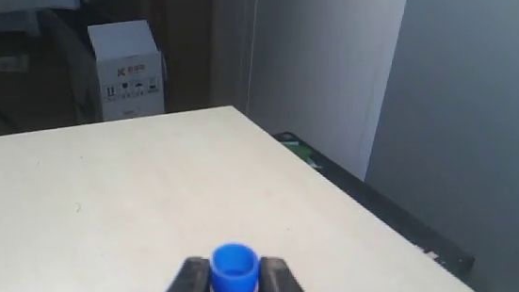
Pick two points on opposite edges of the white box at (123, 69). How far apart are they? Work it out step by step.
Actual size ≈ 19.4 cm
Edges: (97, 74), (161, 64)
Size in the image = sqrt((161 - 97)^2 + (74 - 64)^2) = 65 px
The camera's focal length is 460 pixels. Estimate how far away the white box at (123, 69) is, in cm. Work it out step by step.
Depth = focal length * actual size / size in the image = 460 * 19.4 / 65 = 137.3 cm
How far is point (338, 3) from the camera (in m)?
1.029
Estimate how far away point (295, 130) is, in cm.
129.2
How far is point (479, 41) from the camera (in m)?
0.734
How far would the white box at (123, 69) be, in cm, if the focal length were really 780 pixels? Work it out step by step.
Depth = focal length * actual size / size in the image = 780 * 19.4 / 65 = 232.8 cm
